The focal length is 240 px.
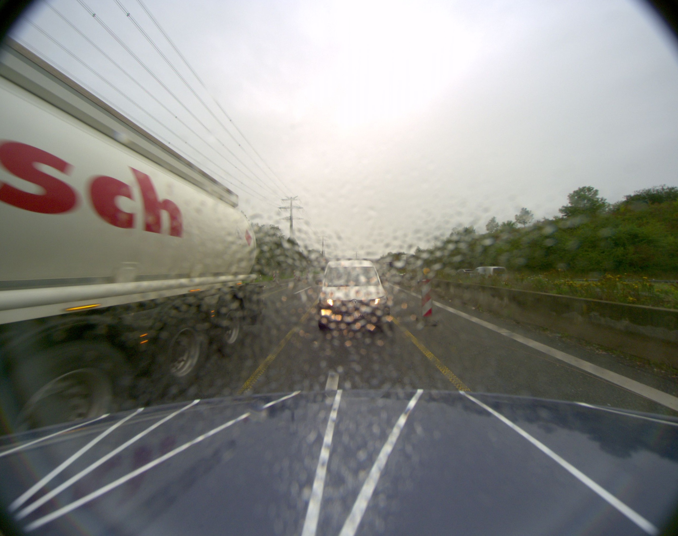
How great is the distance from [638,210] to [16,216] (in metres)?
72.0

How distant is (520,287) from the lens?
24.0ft

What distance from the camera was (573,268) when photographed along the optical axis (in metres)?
40.9

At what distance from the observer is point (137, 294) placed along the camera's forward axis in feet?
8.90

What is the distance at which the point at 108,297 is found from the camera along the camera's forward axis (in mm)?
2322

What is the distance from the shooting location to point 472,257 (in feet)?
203

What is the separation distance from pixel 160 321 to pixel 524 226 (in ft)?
254

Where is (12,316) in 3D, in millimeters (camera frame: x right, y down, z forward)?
(-2324, 322, 1686)

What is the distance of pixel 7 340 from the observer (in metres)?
1.53

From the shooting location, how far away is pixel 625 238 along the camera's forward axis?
123ft

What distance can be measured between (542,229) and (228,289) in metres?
71.0

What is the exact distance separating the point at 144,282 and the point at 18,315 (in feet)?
3.30

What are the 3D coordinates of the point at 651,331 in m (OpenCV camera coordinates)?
(4.65, 0.90, 3.55)

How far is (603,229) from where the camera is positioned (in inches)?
1744

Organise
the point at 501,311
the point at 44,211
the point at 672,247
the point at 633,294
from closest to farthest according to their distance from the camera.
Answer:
the point at 44,211
the point at 633,294
the point at 501,311
the point at 672,247

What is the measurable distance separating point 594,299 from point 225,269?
23.5 feet

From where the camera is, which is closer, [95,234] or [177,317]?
[95,234]

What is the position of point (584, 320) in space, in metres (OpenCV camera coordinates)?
(4.69, 0.96, 4.58)

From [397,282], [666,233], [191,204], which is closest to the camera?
[191,204]

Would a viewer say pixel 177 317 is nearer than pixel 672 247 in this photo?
Yes

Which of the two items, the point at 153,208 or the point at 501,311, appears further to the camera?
the point at 501,311

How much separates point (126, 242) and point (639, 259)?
188 ft

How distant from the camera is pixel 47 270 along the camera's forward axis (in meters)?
1.78
